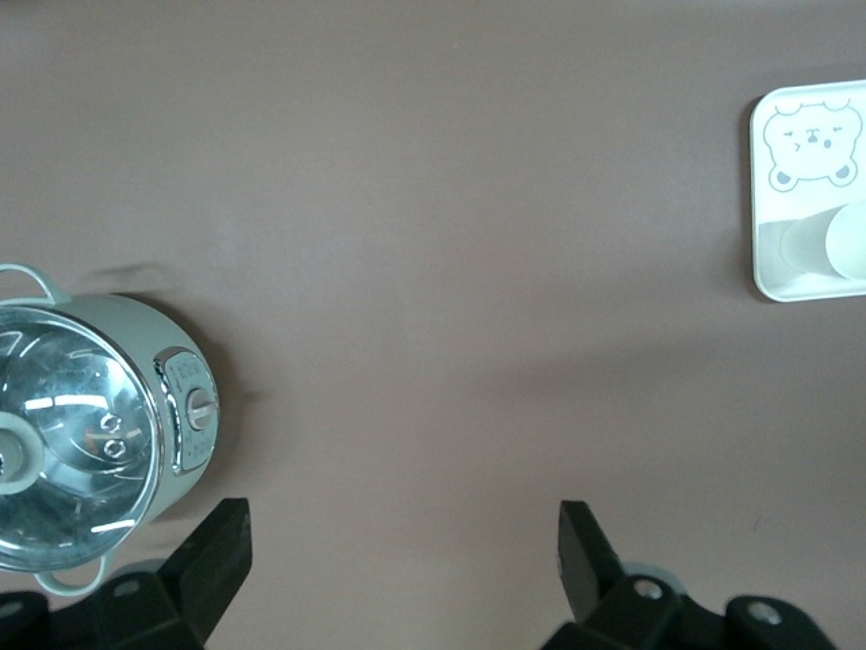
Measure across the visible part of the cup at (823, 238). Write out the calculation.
Actual size ≈ 5.9 cm
Endpoints: (823, 213), (823, 274)
Size in pixels = 274 - 213 = 61 px
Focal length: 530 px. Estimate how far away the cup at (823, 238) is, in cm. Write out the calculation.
Distance = focal length · actual size / size in pixels = 530 · 5.9 / 61 = 51.3 cm
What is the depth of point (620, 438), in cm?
59.1
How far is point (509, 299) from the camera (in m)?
0.58
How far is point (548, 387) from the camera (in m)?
0.59
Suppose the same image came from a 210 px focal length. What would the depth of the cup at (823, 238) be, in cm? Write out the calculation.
Distance = focal length · actual size / size in pixels = 210 · 5.9 / 61 = 20.3 cm
